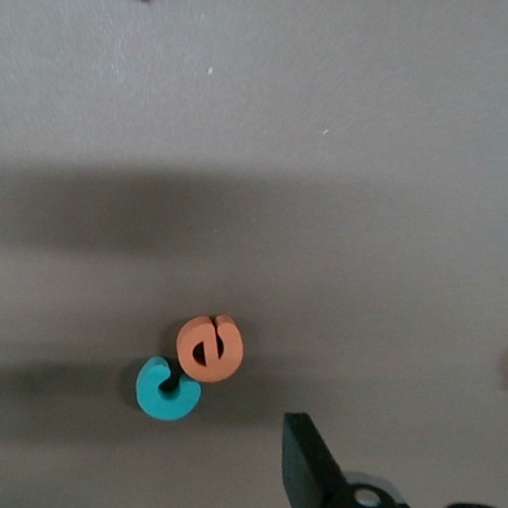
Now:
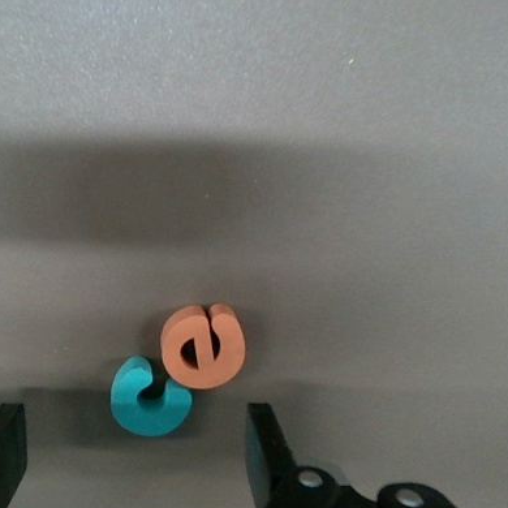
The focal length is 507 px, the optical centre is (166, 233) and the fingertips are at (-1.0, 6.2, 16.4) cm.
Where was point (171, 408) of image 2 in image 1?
[185, 398]
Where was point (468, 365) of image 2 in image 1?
[425, 360]
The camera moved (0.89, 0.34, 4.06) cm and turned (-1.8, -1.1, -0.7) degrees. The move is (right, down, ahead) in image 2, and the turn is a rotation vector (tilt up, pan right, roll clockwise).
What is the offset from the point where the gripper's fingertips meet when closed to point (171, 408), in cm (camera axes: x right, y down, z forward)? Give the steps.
Match in image 1: (185, 398)
Lens distortion: small
Corrected for the turn = (185, 398) rotated by (1.8, 1.1, 0.7) degrees = (193, 381)
Shift in y = 381 - 408 = -27 px
Pixels from centre = 381 - 233 = 148 px
Depth = (focal length * move down - pixels from centre * move ahead) / shift = (507 * 0.34 - 148 * 4.06) / (-27) = (172.38 - 600.88) / (-27) = -428.5 / (-27) = 15.9 cm
Right of the camera = (x - centre x) * depth / focal length = (171 - 166) * 15.9 / 507 = 0.2 cm
Down from the camera = (y - centre y) * depth / focal length = (408 - 233) * 15.9 / 507 = 5.5 cm
From the fingertips = (right, down, depth) - fingertips = (0.2, 5.5, 15.9) - (-1.0, 6.2, 16.4) = (1.2, -0.7, -0.5) cm
Between the fingers? yes
